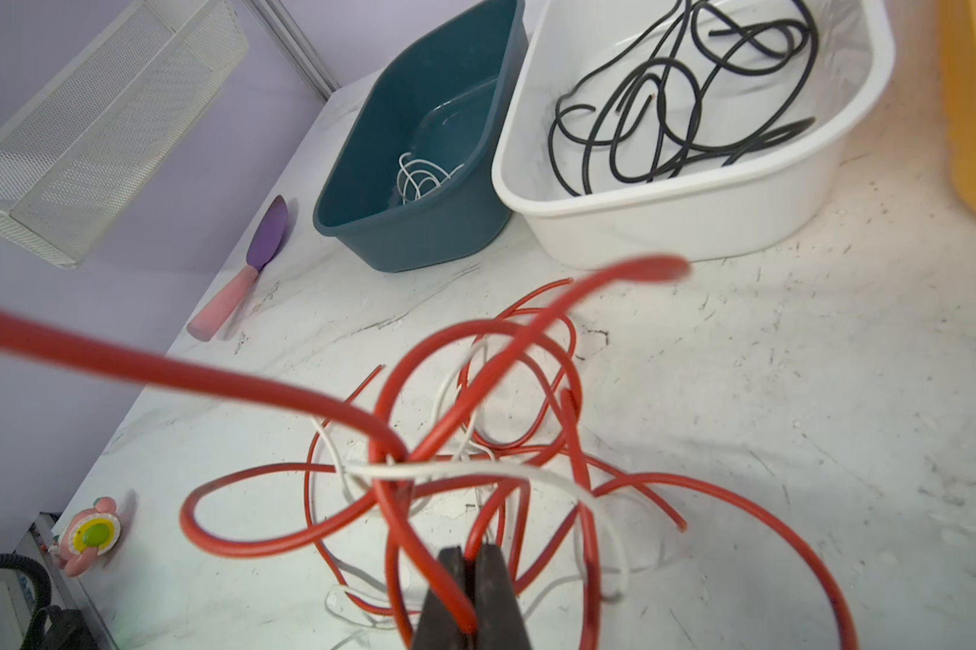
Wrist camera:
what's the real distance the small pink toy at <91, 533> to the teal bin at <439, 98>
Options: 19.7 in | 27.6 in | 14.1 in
19.7 in
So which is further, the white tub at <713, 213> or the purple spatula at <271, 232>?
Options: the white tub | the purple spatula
the purple spatula
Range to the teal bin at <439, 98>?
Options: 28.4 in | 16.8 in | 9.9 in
16.8 in
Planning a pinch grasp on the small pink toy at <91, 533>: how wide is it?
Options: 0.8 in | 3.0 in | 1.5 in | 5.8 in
1.5 in
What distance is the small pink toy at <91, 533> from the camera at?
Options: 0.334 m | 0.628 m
0.334 m
